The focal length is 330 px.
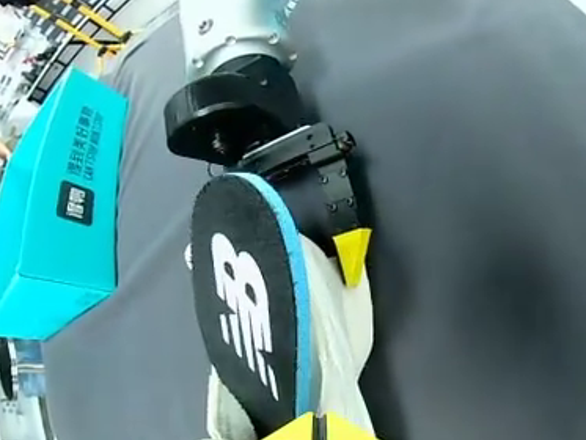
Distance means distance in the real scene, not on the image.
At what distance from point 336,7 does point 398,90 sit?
0.184 metres

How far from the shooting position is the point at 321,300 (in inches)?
6.71

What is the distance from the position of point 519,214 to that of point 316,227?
15.9cm

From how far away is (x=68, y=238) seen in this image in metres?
0.340

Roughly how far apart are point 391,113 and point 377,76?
0.052 metres

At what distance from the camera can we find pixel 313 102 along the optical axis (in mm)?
319

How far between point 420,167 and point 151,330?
31.1 centimetres

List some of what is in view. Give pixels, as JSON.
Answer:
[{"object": "logo-marked insole", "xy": [253, 297]}]

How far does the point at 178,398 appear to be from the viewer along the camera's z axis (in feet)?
0.931

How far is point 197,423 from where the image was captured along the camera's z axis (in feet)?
0.871

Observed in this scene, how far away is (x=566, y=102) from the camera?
20.4 centimetres

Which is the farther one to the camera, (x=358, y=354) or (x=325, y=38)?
(x=325, y=38)

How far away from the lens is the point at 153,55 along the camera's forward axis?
1.849 ft

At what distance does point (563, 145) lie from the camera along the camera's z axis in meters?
0.197

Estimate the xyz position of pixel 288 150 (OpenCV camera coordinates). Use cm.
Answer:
(-0.4, -4.9, 22.7)

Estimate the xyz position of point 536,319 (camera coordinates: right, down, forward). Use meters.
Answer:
(0.164, 0.059, 0.172)

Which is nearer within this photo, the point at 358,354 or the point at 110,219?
the point at 358,354

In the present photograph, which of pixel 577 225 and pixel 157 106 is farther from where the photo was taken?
pixel 157 106
